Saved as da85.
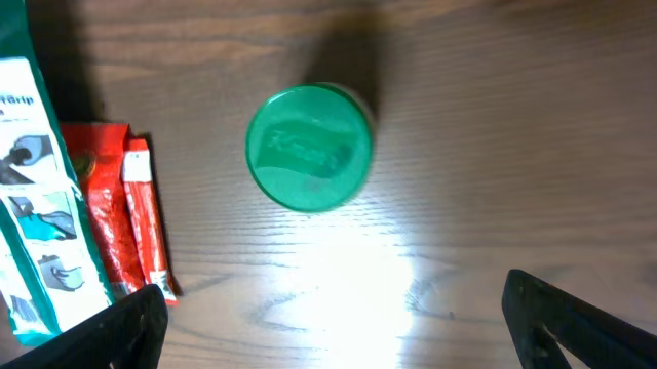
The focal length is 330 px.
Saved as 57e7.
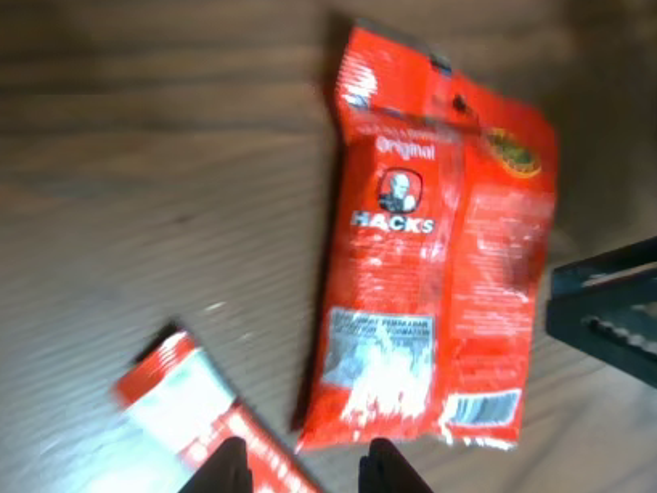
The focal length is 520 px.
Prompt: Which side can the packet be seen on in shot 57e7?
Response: Right

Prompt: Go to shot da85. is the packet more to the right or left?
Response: Left

